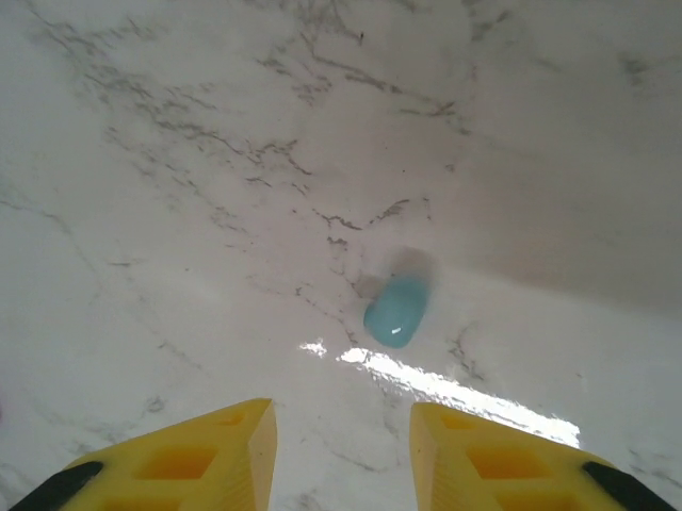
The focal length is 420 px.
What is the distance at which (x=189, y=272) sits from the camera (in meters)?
0.164

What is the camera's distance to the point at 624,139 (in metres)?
0.095

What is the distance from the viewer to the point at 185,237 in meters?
0.160

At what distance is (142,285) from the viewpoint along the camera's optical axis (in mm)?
178

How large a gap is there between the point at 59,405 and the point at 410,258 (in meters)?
0.232

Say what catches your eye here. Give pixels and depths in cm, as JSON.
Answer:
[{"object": "cyan bud", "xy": [395, 311], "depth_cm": 11.8}]

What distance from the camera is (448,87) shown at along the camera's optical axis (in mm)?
107

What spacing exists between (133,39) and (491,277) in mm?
143

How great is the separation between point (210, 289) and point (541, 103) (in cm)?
12.8

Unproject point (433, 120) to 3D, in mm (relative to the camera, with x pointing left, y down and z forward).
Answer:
(-24, -36, 111)

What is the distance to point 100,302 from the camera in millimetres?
194

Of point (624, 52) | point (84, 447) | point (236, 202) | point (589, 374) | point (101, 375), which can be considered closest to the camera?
point (624, 52)

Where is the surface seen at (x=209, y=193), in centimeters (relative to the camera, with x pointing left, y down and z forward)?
(4.8, -2.2, 14.9)

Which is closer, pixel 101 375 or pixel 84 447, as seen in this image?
pixel 101 375

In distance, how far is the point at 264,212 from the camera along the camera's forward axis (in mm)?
142

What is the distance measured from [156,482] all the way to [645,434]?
12.2cm

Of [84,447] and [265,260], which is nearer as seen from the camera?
[265,260]

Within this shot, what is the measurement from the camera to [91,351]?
0.685 feet
